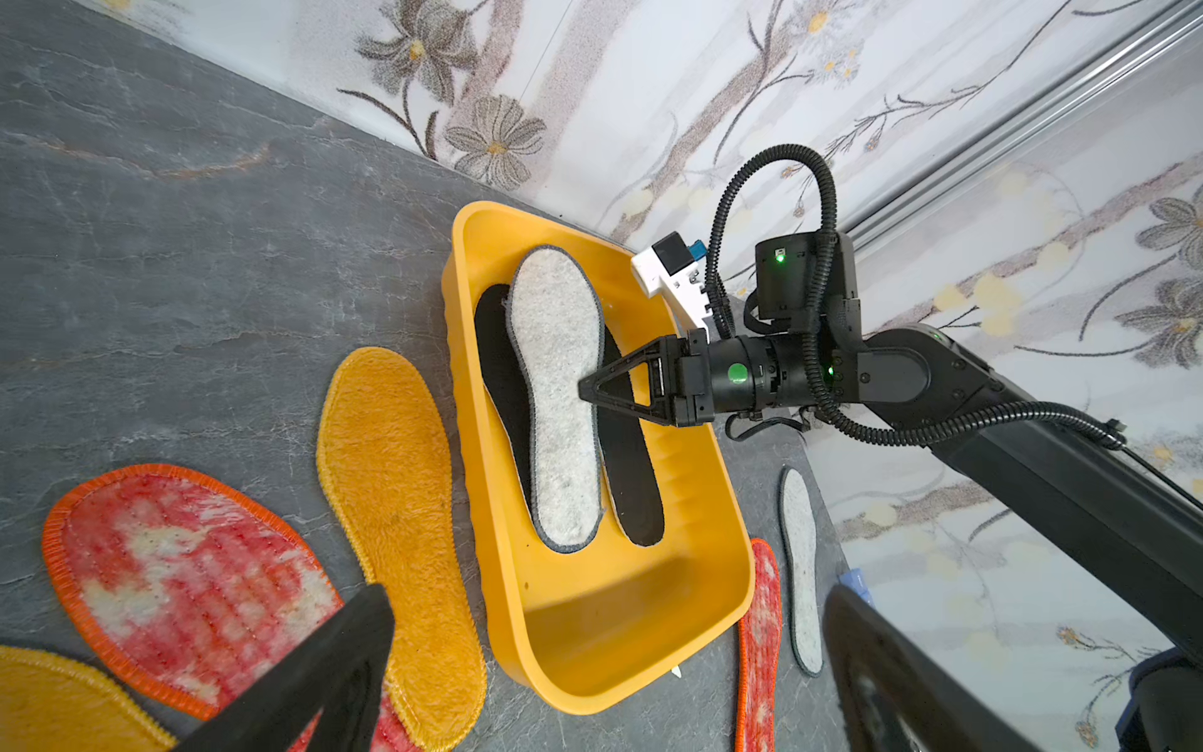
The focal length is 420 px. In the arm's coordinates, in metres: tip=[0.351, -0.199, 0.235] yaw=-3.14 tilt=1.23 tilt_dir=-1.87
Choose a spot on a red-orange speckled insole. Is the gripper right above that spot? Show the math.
Red-orange speckled insole: pixel (194, 588)
Where the gripper would land: (354, 668)
Offset right in the picture: about -0.079 m
Offset up in the picture: about 0.026 m
Picture right, in the arm's axes = (cos(yaw), sin(yaw)) = (cos(-3.14), sin(-3.14)) = (-1.000, -0.002)
Picture up, in the arm's axes = (-sin(yaw), cos(yaw)) = (0.002, -1.000)
Move = offset right * picture right + offset up * picture up = -0.079 * (-1.000, -0.002) + 0.026 * (0.002, -1.000) = (0.079, -0.026) m
Target = tip + move = (0.351, -0.199) + (0.079, -0.026) = (0.430, -0.225) m
Length of the move = sqrt(0.079^2 + (-0.026)^2) = 0.083 m
Lined up (within 0.02 m)? 0.083 >= 0.02, so no
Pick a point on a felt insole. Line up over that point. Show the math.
Felt insole: pixel (382, 440)
Where the gripper would land: (354, 668)
Offset right in the picture: about -0.024 m (measured parallel to the ground, though from here the point appears right of the landing spot)
Offset up in the picture: about 0.118 m
Picture right, in the arm's axes = (cos(yaw), sin(yaw)) = (cos(-3.14), sin(-3.14)) = (-1.000, -0.002)
Picture up, in the arm's axes = (-sin(yaw), cos(yaw)) = (0.002, -1.000)
Move = offset right * picture right + offset up * picture up = -0.024 * (-1.000, -0.002) + 0.118 * (0.002, -1.000) = (0.024, -0.118) m
Target = tip + move = (0.351, -0.199) + (0.024, -0.118) = (0.375, -0.317) m
Length of the move = sqrt(0.024^2 + (-0.118)^2) = 0.120 m
Already lined up (within 0.02 m)? 0.120 >= 0.02, so no
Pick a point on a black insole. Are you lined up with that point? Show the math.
Black insole: pixel (620, 434)
Where the gripper would land: (354, 668)
Offset right in the picture: about 0.177 m
Offset up in the picture: about 0.189 m
Picture right, in the arm's axes = (cos(yaw), sin(yaw)) = (cos(-3.14), sin(-3.14)) = (-1.000, -0.002)
Picture up, in the arm's axes = (-sin(yaw), cos(yaw)) = (0.002, -1.000)
Move = offset right * picture right + offset up * picture up = 0.177 * (-1.000, -0.002) + 0.189 * (0.002, -1.000) = (-0.177, -0.189) m
Target = tip + move = (0.351, -0.199) + (-0.177, -0.189) = (0.174, -0.388) m
Length of the move = sqrt((-0.177)^2 + (-0.189)^2) = 0.259 m
Lined up (within 0.02 m)? 0.259 >= 0.02, so no
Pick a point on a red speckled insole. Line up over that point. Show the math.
Red speckled insole: pixel (762, 620)
Where the gripper would land: (354, 668)
Offset right in the picture: about 0.390 m
Offset up in the picture: about 0.057 m
Picture right, in the arm's axes = (cos(yaw), sin(yaw)) = (cos(-3.14), sin(-3.14)) = (-1.000, -0.002)
Picture up, in the arm's axes = (-sin(yaw), cos(yaw)) = (0.002, -1.000)
Move = offset right * picture right + offset up * picture up = 0.390 * (-1.000, -0.002) + 0.057 * (0.002, -1.000) = (-0.390, -0.058) m
Target = tip + move = (0.351, -0.199) + (-0.390, -0.058) = (-0.039, -0.257) m
Length of the move = sqrt((-0.390)^2 + (-0.058)^2) = 0.394 m
Already lined up (within 0.02 m)? 0.394 >= 0.02, so no
